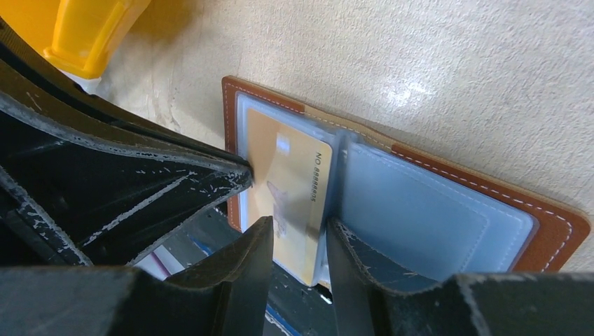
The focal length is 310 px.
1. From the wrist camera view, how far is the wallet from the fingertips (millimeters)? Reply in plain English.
The wallet is 70 mm away.
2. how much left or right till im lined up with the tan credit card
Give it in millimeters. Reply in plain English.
It comes to 4 mm left.
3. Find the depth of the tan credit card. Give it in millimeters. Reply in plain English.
I'd estimate 139 mm.
